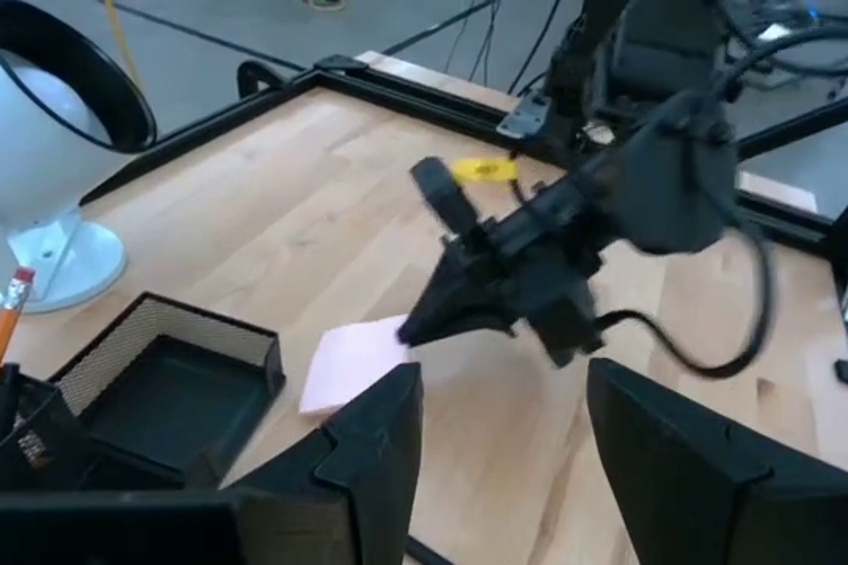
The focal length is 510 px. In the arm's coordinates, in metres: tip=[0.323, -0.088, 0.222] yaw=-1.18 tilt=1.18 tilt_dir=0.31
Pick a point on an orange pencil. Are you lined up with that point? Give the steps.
Orange pencil: at (5, 320)
Where the gripper would land, going straight down: below the picture
Offset right in the picture ≈ -0.195 m
Offset up in the picture ≈ 0.089 m
Picture right, in the arm's axes = (cos(yaw), sin(yaw)) = (cos(-1.18), sin(-1.18)) = (0.381, -0.925)
Picture up, in the arm's axes = (-sin(yaw), cos(yaw)) = (0.925, 0.381)
Move = offset right × picture right + offset up × picture up = -0.195 × (0.381, -0.925) + 0.089 × (0.925, 0.381) = (0.008, 0.214) m
New position = tip + move = (0.323, -0.088) + (0.008, 0.214) = (0.331, 0.126) m
Distance to move = √(0.008² + 0.214²) = 0.214 m
Lined up (within 0.02 m)? 0.214 ≥ 0.02, so no
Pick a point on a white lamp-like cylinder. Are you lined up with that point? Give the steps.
White lamp-like cylinder: at (51, 118)
Where the gripper would land, going straight down: below the picture
Offset right in the picture ≈ -0.234 m
Offset up in the picture ≈ 0.212 m
Picture right, in the arm's axes = (cos(yaw), sin(yaw)) = (cos(-1.18), sin(-1.18)) = (0.381, -0.925)
Picture up, in the arm's axes = (-sin(yaw), cos(yaw)) = (0.925, 0.381)
Move = offset right × picture right + offset up × picture up = -0.234 × (0.381, -0.925) + 0.212 × (0.925, 0.381) = (0.107, 0.297) m
New position = tip + move = (0.323, -0.088) + (0.107, 0.297) = (0.430, 0.209) m
Distance to move = √(0.107² + 0.297²) = 0.316 m
Lined up (within 0.02 m)? 0.316 ≥ 0.02, so no
